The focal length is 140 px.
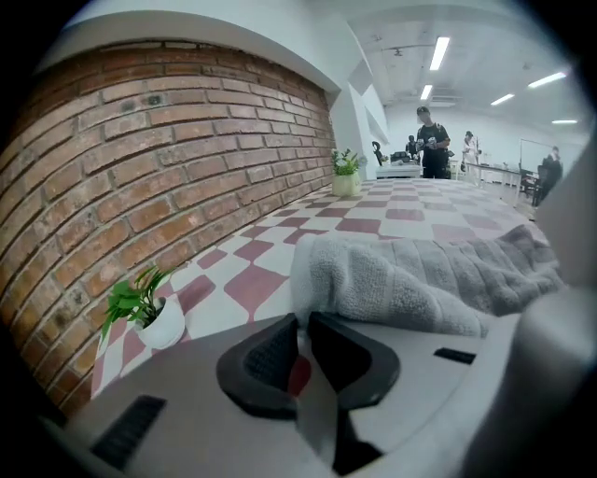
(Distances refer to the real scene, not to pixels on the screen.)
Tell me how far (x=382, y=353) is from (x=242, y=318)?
140 mm

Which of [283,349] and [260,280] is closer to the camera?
[283,349]

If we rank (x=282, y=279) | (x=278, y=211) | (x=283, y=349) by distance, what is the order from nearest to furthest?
(x=283, y=349), (x=282, y=279), (x=278, y=211)

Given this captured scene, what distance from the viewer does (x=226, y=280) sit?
0.21 metres

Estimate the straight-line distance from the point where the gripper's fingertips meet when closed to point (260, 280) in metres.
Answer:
0.10

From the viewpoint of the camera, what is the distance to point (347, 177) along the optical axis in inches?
18.60

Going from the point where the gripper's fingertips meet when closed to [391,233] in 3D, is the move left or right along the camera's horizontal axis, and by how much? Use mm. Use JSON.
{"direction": "right", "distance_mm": 143}

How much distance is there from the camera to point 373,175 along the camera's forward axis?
112.5 cm

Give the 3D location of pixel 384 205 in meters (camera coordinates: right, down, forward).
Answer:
(0.218, -0.095, 0.333)

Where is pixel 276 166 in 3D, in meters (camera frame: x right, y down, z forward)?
(-0.102, -0.307, 0.526)

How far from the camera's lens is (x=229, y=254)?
289mm

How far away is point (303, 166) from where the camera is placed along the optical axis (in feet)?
2.17

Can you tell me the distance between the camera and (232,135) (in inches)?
14.26

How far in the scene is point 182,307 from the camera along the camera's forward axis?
0.543 feet

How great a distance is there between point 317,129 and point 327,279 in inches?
37.58

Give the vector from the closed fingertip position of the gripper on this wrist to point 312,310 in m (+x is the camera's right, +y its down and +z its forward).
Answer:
(0.000, 0.001, -0.004)

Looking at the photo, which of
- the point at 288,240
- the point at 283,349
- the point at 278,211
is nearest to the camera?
the point at 283,349

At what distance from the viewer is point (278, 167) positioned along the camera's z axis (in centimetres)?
53.4

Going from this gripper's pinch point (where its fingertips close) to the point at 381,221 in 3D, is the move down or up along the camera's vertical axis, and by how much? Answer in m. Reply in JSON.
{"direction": "up", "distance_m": 0.095}

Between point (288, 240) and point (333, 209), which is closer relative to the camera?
point (288, 240)

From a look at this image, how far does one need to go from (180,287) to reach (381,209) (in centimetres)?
47.0

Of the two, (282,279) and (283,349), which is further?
(282,279)

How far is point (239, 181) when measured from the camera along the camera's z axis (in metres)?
0.41

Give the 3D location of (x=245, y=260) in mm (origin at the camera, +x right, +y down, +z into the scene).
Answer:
(-104, 34, 251)

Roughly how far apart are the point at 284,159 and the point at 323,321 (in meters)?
0.63

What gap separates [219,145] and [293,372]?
524 mm

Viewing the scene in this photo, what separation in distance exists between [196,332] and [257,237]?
24.1 cm
